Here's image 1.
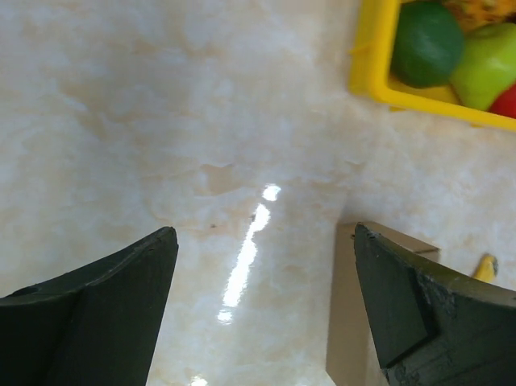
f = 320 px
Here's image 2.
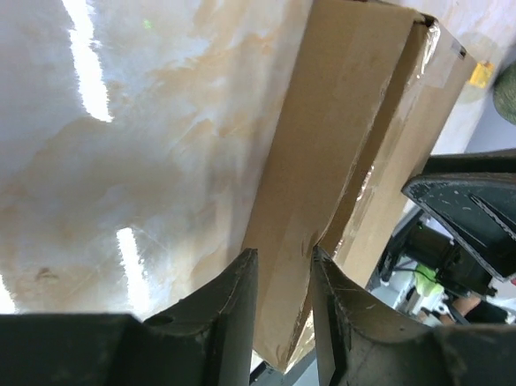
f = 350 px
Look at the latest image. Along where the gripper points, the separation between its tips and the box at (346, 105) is 4 cm.
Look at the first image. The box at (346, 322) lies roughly 23 cm from the fingertips.
